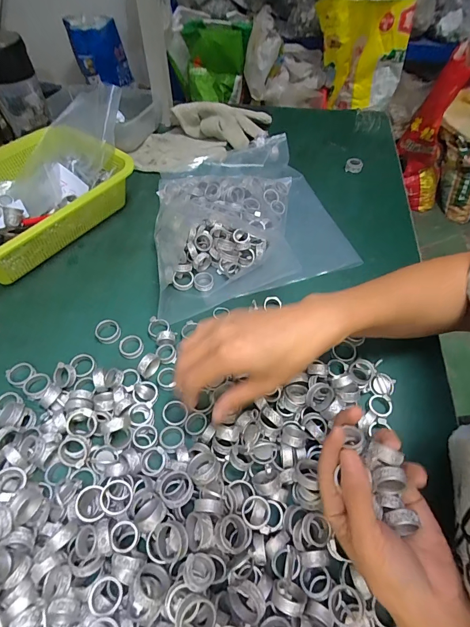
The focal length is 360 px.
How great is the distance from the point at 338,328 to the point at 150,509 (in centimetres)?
21.8

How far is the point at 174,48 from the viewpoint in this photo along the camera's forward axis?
5.167 feet

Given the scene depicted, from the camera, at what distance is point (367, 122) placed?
0.701 m

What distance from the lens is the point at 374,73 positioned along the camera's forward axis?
4.422 feet

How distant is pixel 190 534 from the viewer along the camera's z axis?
0.905 feet

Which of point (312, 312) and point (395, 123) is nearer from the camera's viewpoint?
point (312, 312)

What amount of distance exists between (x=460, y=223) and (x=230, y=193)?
1.552m

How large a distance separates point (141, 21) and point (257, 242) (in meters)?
0.451

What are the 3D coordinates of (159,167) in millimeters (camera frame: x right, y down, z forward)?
(-131, -254, 620)

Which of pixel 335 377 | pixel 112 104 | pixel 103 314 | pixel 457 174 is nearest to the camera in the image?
pixel 335 377

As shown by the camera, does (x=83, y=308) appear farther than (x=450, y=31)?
No

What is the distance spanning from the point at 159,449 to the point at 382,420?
22.0 cm

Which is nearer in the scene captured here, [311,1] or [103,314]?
[103,314]

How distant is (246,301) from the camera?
447 millimetres

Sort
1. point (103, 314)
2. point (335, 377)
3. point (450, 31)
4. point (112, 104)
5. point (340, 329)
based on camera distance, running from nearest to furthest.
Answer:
point (340, 329)
point (335, 377)
point (103, 314)
point (112, 104)
point (450, 31)

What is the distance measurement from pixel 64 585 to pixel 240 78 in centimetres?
176.1

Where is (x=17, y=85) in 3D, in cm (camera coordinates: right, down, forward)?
(-32.3, -33.9, 52.8)

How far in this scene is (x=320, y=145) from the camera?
656 millimetres

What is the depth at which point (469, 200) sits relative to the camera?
1.613m

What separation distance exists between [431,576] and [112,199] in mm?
545

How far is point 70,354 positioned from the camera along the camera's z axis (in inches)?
16.46

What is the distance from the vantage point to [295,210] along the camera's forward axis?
0.580 m

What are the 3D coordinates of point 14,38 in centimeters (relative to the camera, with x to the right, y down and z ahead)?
(-31.2, -38.8, 50.2)
